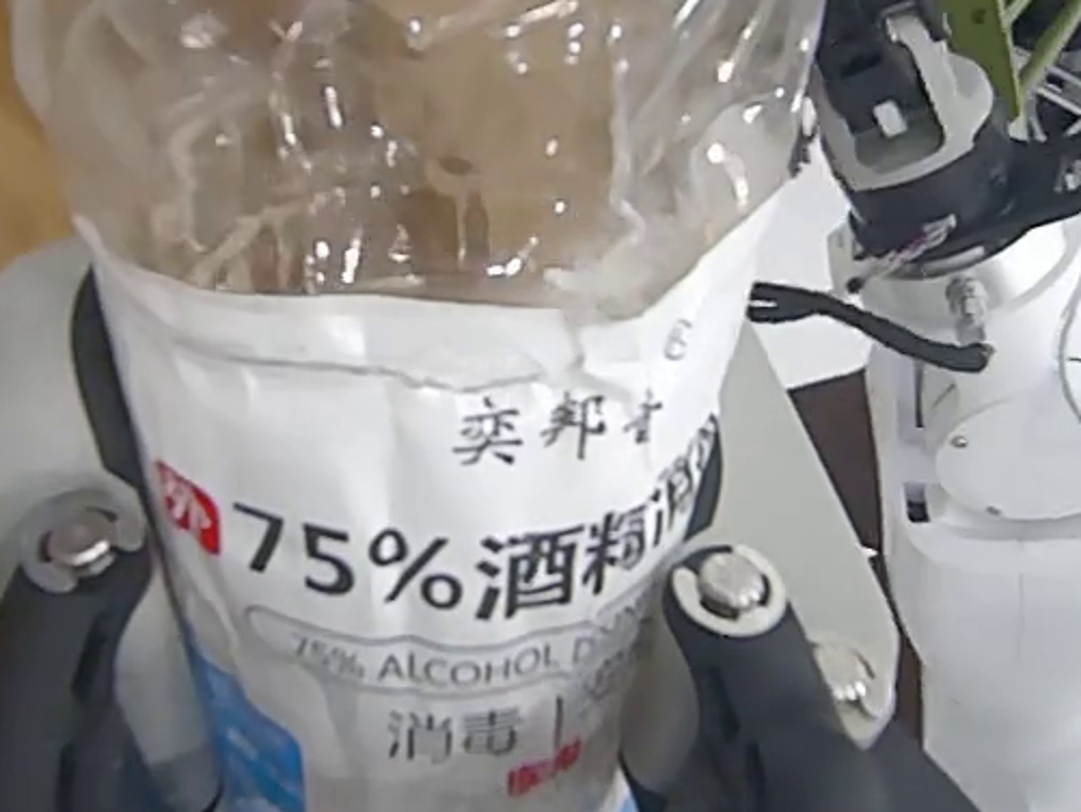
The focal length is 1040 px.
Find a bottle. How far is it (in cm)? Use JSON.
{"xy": [413, 46], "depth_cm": 6.6}
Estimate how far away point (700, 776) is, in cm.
8.5
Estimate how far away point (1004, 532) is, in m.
0.420
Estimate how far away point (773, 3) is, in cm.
7.4
